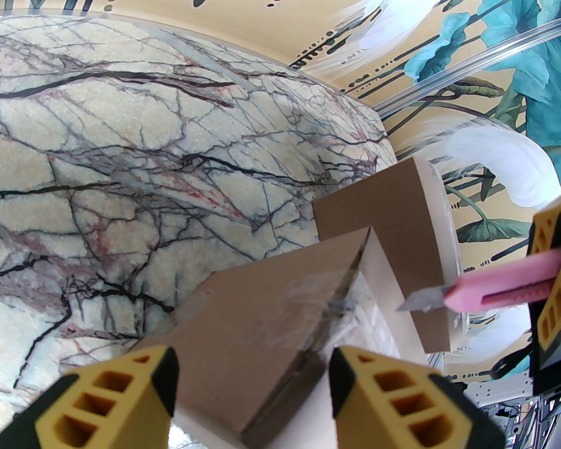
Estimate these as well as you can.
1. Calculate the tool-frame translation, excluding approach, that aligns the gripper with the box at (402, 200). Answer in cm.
right 18.1, down 3.9
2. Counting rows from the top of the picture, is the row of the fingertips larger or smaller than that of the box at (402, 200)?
larger
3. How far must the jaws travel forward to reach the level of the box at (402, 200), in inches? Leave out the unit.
8.2
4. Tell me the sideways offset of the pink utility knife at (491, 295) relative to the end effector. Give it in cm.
right 9.3
